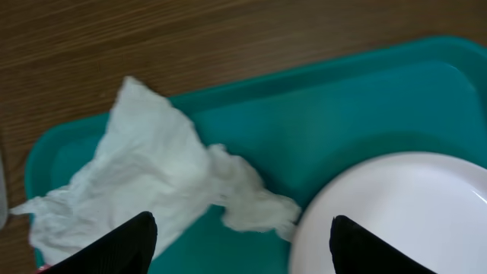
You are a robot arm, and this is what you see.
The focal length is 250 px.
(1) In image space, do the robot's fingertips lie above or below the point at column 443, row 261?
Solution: Above
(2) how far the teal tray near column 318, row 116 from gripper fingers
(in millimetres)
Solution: 145 mm
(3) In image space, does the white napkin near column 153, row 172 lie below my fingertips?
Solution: No
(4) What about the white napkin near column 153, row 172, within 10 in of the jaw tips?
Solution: Yes
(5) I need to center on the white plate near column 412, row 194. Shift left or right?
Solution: Right
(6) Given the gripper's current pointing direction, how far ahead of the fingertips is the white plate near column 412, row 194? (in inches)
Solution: 3.4 in
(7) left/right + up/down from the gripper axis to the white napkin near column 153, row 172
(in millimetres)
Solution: Left 77 mm, down 47 mm
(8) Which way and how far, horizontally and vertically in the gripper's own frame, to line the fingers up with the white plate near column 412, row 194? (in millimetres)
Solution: Right 135 mm, down 55 mm
